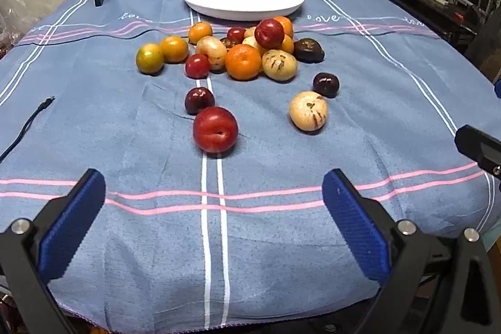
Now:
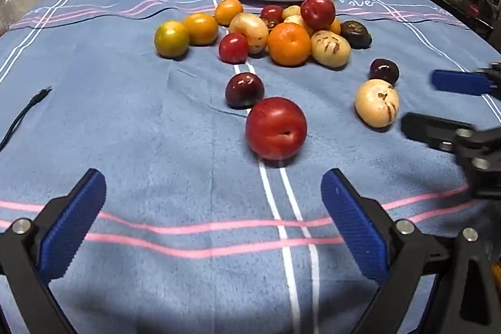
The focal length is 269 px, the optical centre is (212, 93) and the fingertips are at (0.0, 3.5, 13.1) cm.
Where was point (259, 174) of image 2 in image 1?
[201, 162]
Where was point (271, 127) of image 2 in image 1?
[207, 128]
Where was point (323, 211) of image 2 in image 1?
[240, 190]
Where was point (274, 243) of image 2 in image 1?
[197, 206]
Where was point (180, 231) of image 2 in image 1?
[139, 197]
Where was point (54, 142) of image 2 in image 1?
[58, 139]
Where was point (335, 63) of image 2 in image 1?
[281, 77]
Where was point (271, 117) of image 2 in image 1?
[208, 121]
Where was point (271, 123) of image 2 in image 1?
[208, 126]
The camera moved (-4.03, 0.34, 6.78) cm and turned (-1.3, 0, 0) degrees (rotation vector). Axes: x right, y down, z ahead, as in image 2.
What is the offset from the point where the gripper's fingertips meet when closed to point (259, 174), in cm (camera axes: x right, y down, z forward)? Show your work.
Match in image 1: (201, 162)
Lens distortion: small
Corrected for the turn = (201, 162) rotated by (1.3, 0, 0) degrees = (201, 156)
Disparity in x = 201 − 259 = -58 px
Pixels from centre = 201 − 212 = -11 px
Depth = (focal length × move right − pixels from centre × move ahead) / disparity = (269 × (-4.03) − (-11) × 6.78) / (-58) = (-1084.07 − (-74.58)) / (-58) = -1009.49 / (-58) = 17.4 cm
Right of the camera ≈ 3.2 cm
Down from the camera ≈ 5.5 cm
From the fingertips = (right, down, depth) − fingertips = (3.2, 5.5, 17.4) − (0.0, 3.5, 13.1) = (3.2, 2.0, 4.3) cm
Would closing now pinch that exact spot? no
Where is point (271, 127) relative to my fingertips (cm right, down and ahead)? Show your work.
Match in image 1: (207, 128)
Lens distortion: small
Corrected for the turn = (207, 128) rotated by (1.3, 0, 0) degrees = (207, 122)
Disparity in x = 207 − 271 = -64 px
Pixels from centre = 207 − 212 = -5 px
Depth = (focal length × move right − pixels from centre × move ahead) / disparity = (269 × (-4.03) − (-5) × 6.78) / (-64) = (-1084.07 − (-33.9)) / (-64) = -1050.17 / (-64) = 16.4 cm
Right of the camera = (x − centre x) × depth / focal length = (271 − 212) × 16.4 / 269 = 3.6 cm
Down from the camera = (y − centre y) × depth / focal length = (127 − 93) × 16.4 / 269 = 2.1 cm
From the fingertips = (right, down, depth) − fingertips = (3.6, 2.1, 16.4) − (0.0, 3.5, 13.1) = (3.6, -1.4, 3.3) cm
Would closing now pinch that exact spot? no
